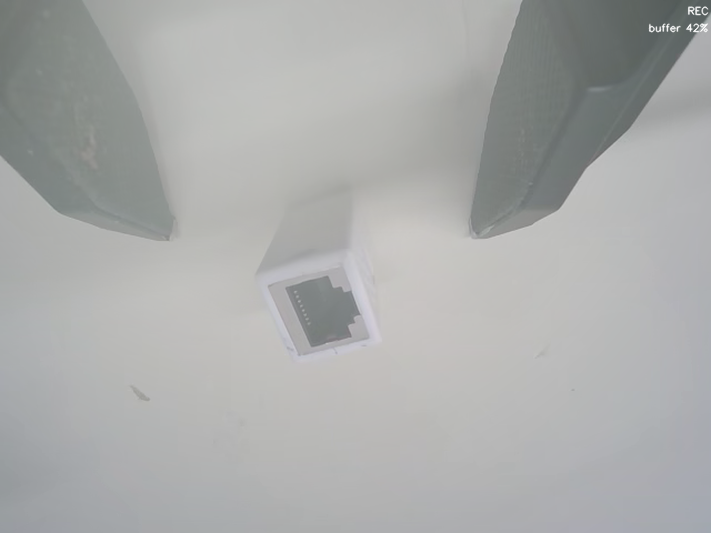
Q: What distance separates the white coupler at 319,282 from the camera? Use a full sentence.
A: Seen from the camera, the white coupler at 319,282 lies at a depth of 80 mm.
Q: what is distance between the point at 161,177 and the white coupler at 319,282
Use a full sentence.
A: The distance separating the point at 161,177 and the white coupler at 319,282 is roughly 47 mm.
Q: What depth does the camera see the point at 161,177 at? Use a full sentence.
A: The distance from the camera to the point at 161,177 is 98 mm.
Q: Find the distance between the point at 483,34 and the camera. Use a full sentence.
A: The range from the camera to the point at 483,34 is 84 mm.
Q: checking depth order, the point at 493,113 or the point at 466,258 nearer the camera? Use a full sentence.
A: In the comparison between the point at 493,113 and the point at 466,258, the closer to the camera is the point at 493,113.
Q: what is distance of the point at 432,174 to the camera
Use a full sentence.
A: The camera sees the point at 432,174 at a depth of 97 mm.
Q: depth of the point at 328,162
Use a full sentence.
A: In camera coordinates, the point at 328,162 has a depth of 96 mm.
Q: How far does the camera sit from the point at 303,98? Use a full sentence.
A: Along the camera's viewing axis, the point at 303,98 is 90 mm out.
